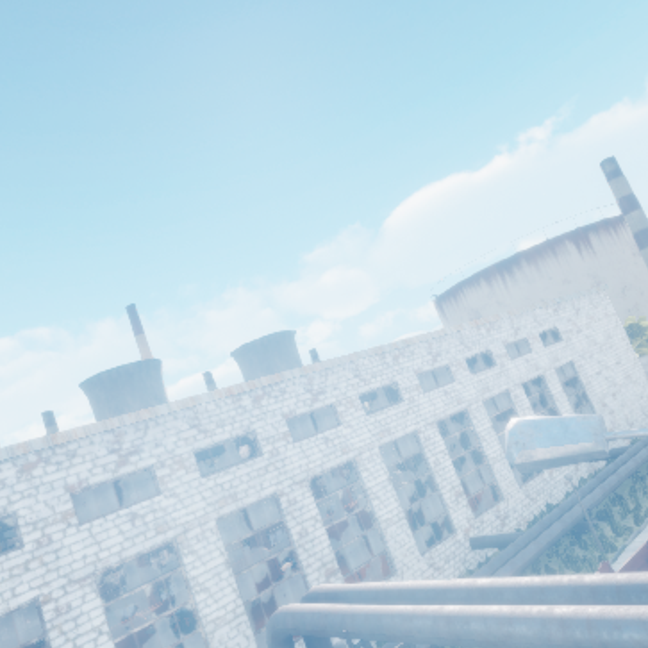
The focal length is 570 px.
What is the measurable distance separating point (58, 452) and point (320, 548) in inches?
420

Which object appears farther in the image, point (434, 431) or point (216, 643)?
point (434, 431)

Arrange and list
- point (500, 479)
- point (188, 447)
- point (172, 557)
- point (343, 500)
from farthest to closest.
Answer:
point (172, 557)
point (343, 500)
point (500, 479)
point (188, 447)

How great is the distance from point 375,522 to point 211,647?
8964mm

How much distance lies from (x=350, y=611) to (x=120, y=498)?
28.8 m

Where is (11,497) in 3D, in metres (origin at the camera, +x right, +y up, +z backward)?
(-9.26, -5.20, -16.12)

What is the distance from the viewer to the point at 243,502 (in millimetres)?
20839

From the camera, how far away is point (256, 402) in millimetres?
22851

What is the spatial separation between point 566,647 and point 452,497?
21387 mm

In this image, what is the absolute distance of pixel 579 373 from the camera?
133 ft

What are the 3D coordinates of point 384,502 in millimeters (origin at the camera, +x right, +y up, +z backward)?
(2581, -7999, -25181)

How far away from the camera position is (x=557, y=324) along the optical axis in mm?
41419

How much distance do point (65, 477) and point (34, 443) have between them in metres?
1.43

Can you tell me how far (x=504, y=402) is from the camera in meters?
35.4

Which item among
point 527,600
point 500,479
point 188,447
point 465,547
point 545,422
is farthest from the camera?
point 500,479

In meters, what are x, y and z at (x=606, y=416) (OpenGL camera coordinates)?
(19.30, -6.65, -40.76)

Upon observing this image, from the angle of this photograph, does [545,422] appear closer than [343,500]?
Yes

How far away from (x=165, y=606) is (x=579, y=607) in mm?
29337

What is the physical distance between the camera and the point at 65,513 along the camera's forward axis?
1688 centimetres

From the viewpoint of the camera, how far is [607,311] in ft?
156

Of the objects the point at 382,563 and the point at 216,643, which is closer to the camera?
the point at 216,643

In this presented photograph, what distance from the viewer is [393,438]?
27019 mm

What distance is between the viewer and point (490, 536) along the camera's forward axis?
26906mm
